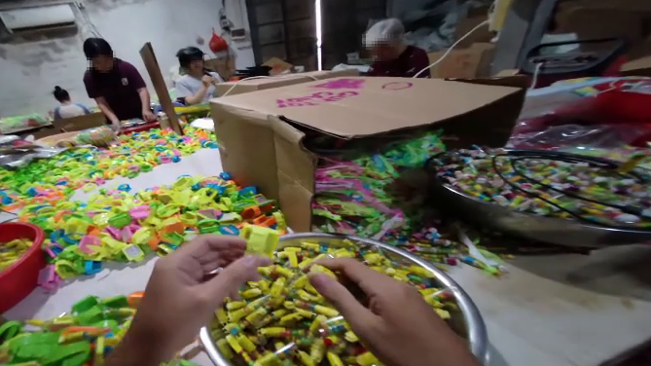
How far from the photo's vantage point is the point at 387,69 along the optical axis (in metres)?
2.118

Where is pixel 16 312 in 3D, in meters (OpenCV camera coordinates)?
(-0.579, 0.335, 0.414)

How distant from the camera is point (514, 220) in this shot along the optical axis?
2.102 ft

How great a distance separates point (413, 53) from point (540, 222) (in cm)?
176.9

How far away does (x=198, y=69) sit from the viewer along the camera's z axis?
7.926ft

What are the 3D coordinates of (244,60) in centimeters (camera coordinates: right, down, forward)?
(-138.7, -279.2, 517.7)

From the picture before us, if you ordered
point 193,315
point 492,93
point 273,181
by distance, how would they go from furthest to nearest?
point 492,93
point 273,181
point 193,315

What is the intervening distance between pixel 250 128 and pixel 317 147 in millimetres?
169

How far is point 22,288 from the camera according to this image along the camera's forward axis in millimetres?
453

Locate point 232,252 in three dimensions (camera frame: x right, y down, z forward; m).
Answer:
(-0.084, 0.085, 0.268)

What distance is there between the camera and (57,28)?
317.7 cm

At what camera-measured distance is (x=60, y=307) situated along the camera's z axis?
0.449 m

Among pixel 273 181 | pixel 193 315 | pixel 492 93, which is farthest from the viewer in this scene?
pixel 492 93

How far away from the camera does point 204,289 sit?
0.219 metres

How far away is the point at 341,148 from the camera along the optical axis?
787 millimetres

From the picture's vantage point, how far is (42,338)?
0.898 ft

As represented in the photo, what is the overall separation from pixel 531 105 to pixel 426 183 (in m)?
0.597

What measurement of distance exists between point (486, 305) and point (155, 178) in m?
1.105

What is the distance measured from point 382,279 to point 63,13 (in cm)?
511.0

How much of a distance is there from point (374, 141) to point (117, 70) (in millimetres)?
2016

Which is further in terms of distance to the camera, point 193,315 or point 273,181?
point 273,181

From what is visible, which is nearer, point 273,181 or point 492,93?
point 273,181
